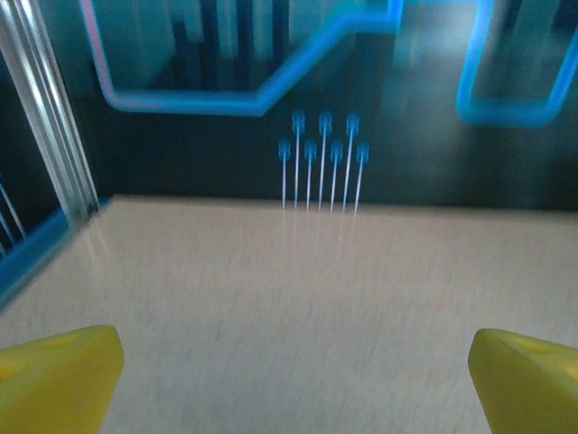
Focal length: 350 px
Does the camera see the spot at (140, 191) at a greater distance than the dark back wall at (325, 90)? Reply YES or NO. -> YES.
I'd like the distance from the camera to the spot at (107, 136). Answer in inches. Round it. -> ~20 in.
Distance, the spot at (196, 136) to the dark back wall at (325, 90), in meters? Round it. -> ~0.19 m.
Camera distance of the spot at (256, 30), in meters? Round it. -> ~0.43 m.
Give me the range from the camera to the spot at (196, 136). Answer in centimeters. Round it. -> ~50 cm.
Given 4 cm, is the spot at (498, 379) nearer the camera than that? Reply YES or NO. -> NO.
